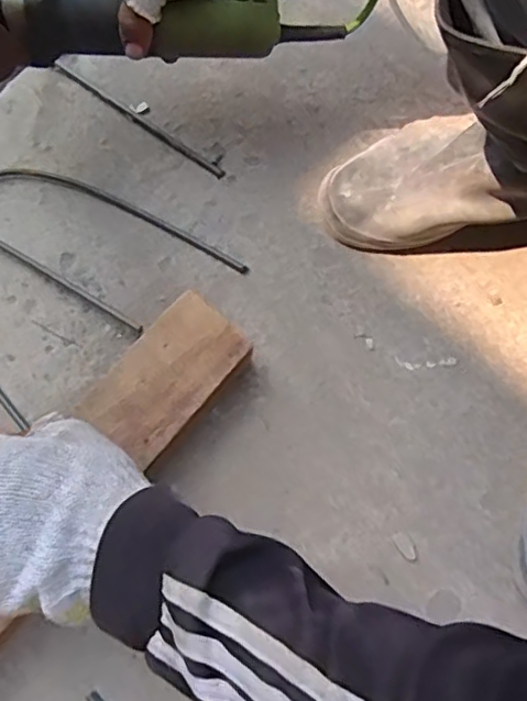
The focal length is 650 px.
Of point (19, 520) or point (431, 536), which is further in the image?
point (431, 536)

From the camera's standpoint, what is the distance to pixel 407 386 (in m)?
0.58

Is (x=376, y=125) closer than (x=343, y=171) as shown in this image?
No

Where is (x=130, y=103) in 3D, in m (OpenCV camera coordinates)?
(-0.138, -0.257, 0.643)

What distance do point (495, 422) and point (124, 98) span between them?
0.47 meters

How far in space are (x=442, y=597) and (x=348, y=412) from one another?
152 mm

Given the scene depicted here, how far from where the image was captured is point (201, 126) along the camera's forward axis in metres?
0.65

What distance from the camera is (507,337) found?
0.59 meters

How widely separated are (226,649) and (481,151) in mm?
439

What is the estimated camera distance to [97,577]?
1.067 ft

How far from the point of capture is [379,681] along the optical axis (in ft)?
0.80

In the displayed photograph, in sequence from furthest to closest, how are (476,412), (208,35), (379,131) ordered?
(379,131) → (476,412) → (208,35)

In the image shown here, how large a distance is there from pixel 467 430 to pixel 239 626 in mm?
346

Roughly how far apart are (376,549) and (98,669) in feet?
0.75

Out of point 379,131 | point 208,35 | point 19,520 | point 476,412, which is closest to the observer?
point 19,520

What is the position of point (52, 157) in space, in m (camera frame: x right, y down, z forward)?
(-0.215, -0.197, 0.631)

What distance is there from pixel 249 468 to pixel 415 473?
134 mm

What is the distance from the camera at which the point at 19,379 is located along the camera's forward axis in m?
0.56

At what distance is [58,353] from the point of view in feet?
1.88

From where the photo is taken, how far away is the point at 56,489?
338 millimetres

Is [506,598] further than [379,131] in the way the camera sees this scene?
No

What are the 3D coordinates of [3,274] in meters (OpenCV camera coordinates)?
(-0.241, -0.072, 0.587)

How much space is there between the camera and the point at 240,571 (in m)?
0.29
